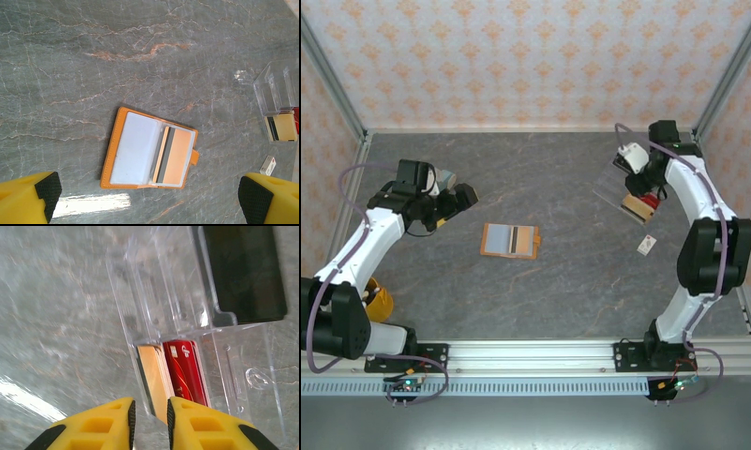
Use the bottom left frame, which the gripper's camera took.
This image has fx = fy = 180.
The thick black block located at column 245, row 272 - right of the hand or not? yes
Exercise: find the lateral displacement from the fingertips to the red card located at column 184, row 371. right 3.0 centimeters
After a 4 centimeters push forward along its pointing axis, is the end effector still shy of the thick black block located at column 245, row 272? yes
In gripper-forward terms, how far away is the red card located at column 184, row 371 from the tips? about 6.9 centimeters
